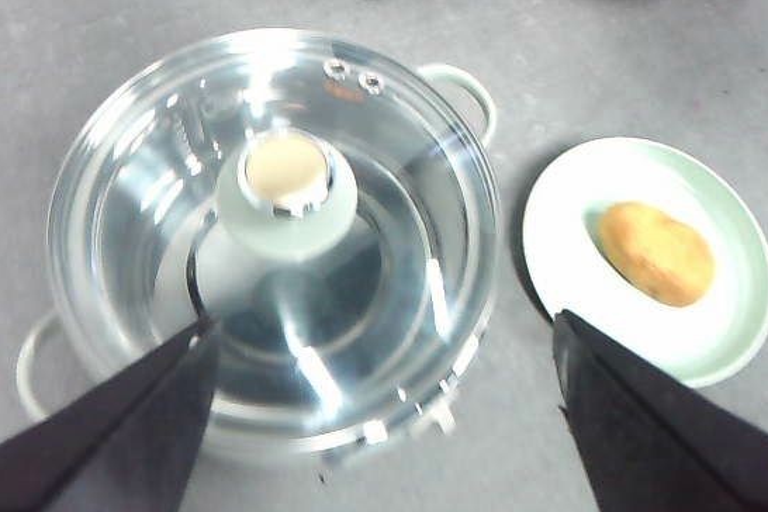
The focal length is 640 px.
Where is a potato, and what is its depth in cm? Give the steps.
Location: (661, 253)
Endpoints: (636, 287), (673, 218)
Span in pixels = √((673 − 636)² + (287 − 218)²) = 78 px
Real span ≈ 6.1 cm
Depth = focal length × real span / span in pixels = 640 × 6.1 / 78 = 50.1 cm
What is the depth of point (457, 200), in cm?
39.5
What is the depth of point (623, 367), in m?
0.101
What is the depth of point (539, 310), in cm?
50.3
